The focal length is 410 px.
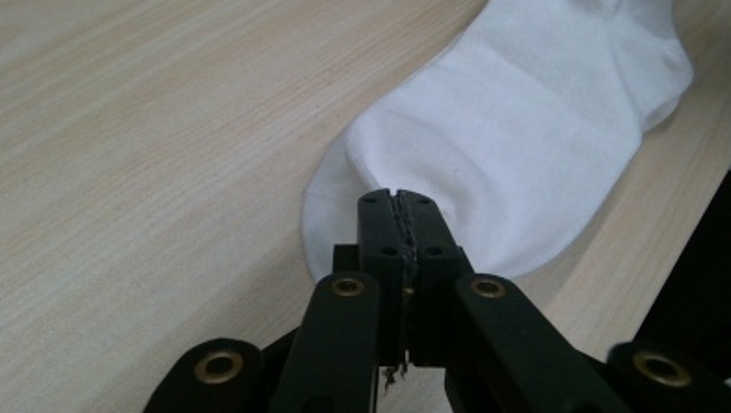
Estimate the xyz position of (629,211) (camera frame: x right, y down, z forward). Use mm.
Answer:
(107, 2, 165)

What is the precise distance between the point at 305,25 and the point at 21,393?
16.3cm

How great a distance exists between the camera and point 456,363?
0.074 meters

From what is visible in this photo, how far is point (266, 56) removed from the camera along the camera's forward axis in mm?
167

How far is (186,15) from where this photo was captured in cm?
16.9

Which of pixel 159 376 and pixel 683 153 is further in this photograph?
pixel 683 153

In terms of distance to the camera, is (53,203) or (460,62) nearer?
(53,203)

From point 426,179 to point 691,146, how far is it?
146mm

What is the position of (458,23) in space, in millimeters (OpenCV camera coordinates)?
(45, -89, 195)

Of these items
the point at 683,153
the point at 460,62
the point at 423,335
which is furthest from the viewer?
the point at 683,153

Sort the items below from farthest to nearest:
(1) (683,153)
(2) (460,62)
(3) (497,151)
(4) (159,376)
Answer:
(1) (683,153)
(2) (460,62)
(3) (497,151)
(4) (159,376)

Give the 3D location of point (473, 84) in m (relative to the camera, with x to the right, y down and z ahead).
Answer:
(0.042, -0.048, 0.159)

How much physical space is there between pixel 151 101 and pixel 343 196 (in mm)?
83

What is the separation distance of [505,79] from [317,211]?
93mm

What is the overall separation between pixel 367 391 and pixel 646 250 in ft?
0.506

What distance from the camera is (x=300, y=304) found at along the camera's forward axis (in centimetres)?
12.7

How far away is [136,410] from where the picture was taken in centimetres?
10.8

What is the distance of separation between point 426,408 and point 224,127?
118mm

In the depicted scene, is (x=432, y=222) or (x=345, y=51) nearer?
(x=432, y=222)

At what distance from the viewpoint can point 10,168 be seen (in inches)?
5.10

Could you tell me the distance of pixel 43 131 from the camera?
0.137 m

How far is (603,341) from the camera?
0.457 ft

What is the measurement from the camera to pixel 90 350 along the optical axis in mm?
112
